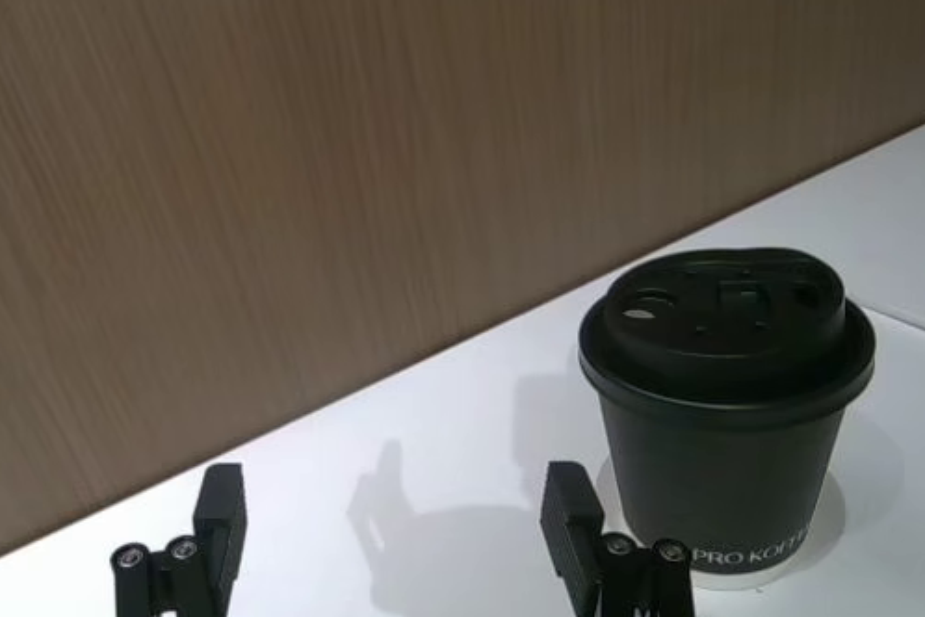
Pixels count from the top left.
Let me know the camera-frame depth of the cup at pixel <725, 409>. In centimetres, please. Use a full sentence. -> The distance from the camera to the cup at pixel <725, 409> is 20.4 cm.
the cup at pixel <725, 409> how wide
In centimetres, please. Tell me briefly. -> The width of the cup at pixel <725, 409> is 8.1 cm.
